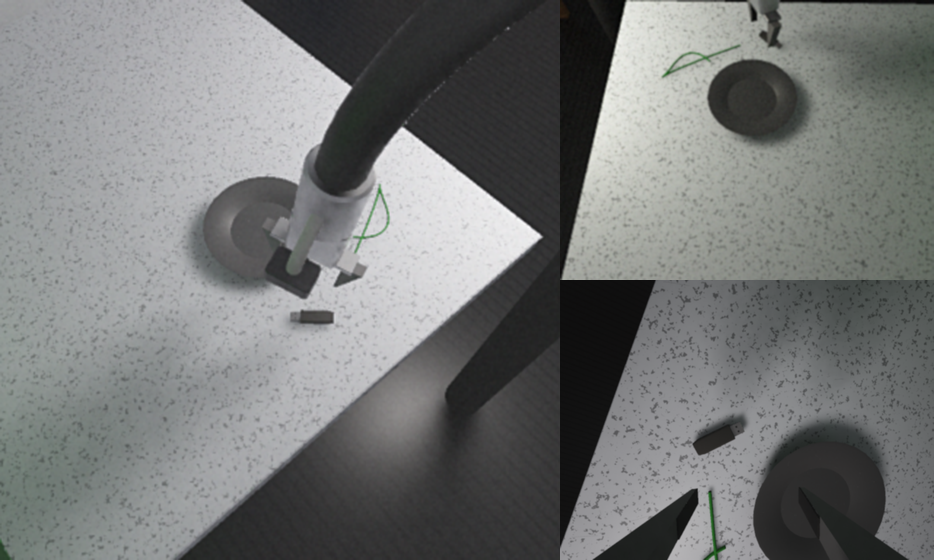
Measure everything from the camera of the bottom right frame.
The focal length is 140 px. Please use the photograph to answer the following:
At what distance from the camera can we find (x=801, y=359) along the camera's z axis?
0.506 feet

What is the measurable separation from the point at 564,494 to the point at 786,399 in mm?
1357

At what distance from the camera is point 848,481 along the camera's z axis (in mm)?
171

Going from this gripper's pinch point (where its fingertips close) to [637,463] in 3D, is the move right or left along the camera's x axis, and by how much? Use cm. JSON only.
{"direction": "left", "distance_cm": 11.2}

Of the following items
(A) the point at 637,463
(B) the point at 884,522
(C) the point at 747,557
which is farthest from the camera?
(B) the point at 884,522

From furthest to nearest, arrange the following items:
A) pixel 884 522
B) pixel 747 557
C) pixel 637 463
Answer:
pixel 884 522 → pixel 747 557 → pixel 637 463

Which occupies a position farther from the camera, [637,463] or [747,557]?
[747,557]

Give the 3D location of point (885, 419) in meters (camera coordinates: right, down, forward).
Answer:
(0.172, -0.001, 0.175)

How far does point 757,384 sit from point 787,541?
183 millimetres

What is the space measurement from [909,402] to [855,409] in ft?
0.250

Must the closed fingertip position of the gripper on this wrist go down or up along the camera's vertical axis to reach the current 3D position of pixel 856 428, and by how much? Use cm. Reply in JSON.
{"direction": "up", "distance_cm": 4.3}

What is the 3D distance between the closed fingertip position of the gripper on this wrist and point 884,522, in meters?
0.222

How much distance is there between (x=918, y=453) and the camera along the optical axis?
187mm

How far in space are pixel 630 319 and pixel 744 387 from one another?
1028 mm

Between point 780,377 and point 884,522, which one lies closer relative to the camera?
point 780,377

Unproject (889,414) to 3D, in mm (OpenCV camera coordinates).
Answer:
(177, -8, 175)

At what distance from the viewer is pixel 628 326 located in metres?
0.776

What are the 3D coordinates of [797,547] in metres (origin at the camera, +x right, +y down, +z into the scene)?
(0.060, 0.150, 0.167)

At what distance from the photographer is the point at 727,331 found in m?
0.142

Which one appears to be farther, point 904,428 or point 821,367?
point 904,428

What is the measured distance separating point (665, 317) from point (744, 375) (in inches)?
3.56

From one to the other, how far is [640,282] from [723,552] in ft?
3.968

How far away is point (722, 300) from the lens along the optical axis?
138 millimetres

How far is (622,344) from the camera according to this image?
0.781 m

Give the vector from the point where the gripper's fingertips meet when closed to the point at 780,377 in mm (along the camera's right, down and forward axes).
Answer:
(36, -99, 53)

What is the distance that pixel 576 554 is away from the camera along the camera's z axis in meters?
0.144

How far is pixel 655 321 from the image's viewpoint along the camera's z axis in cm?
13.3
